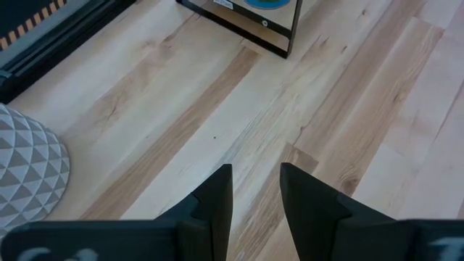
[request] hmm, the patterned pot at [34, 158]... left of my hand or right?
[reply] left
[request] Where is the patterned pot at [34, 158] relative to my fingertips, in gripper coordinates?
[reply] left by 7.7 inches, down by 1.6 inches, forward by 3.8 inches
